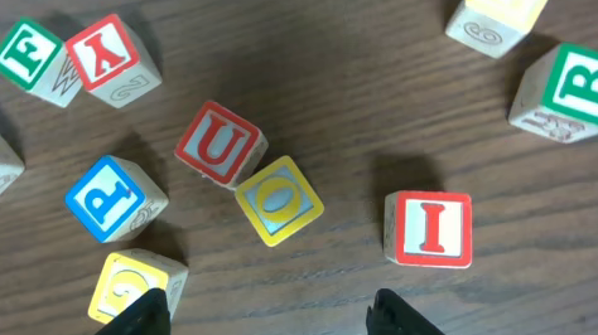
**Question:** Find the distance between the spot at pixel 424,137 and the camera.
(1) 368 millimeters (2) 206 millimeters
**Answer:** (2) 206 millimeters

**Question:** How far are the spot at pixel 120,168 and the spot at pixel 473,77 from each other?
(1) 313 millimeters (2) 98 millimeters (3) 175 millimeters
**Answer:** (3) 175 millimeters

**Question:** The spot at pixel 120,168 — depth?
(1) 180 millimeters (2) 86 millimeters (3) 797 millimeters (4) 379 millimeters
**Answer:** (1) 180 millimeters

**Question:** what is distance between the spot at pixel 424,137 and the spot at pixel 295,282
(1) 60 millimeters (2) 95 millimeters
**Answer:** (2) 95 millimeters

